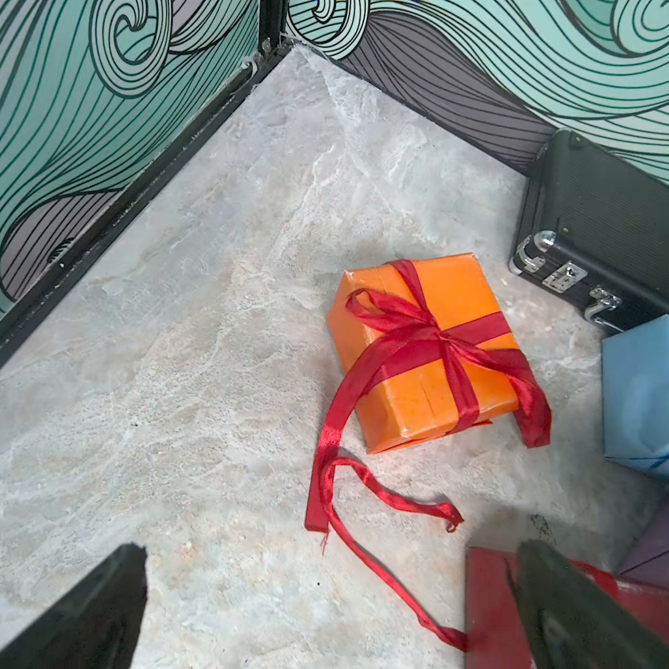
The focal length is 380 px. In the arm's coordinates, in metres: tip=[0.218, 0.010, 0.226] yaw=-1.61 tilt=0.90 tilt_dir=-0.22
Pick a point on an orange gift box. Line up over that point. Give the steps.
Orange gift box: at (428, 347)
Spot straight below the gripper: (265, 530)
Offset right in the picture ≈ 0.113 m
Offset up in the picture ≈ 0.123 m
Picture right, in the arm's axes = (cos(yaw), sin(yaw)) = (cos(-1.61), sin(-1.61)) = (-0.039, -0.999)
Picture up, in the arm's axes = (-sin(yaw), cos(yaw)) = (0.999, -0.039)
Move = offset right × picture right + offset up × picture up = 0.113 × (-0.039, -0.999) + 0.123 × (0.999, -0.039) = (0.118, -0.118) m
New position = tip + move = (0.218, 0.010) + (0.118, -0.118) = (0.336, -0.108) m
Length of the move = √(0.118² + (-0.118)²) = 0.167 m
Lined up to begin with (within 0.02 m)? 0.167 ≥ 0.02, so no
